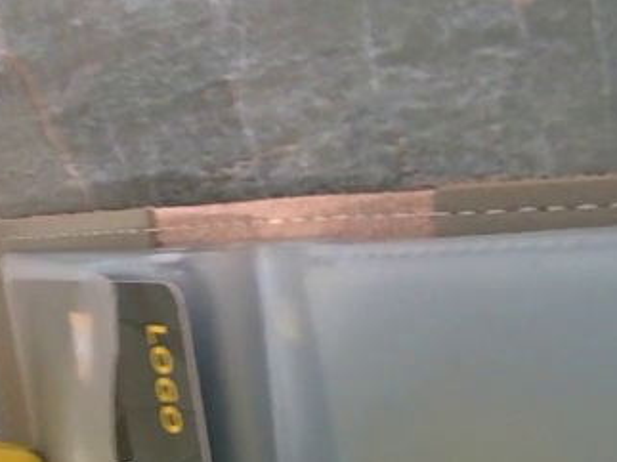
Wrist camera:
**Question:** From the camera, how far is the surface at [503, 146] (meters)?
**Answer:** 0.084 m

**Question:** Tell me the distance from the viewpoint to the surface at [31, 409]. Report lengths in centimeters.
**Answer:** 14.2 cm

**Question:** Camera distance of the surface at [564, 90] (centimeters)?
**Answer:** 8.0 cm

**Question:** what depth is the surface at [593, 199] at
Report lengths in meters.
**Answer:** 0.079 m

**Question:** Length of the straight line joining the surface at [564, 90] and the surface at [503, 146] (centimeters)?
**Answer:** 0.8 cm

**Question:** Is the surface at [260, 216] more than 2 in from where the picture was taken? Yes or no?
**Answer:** yes

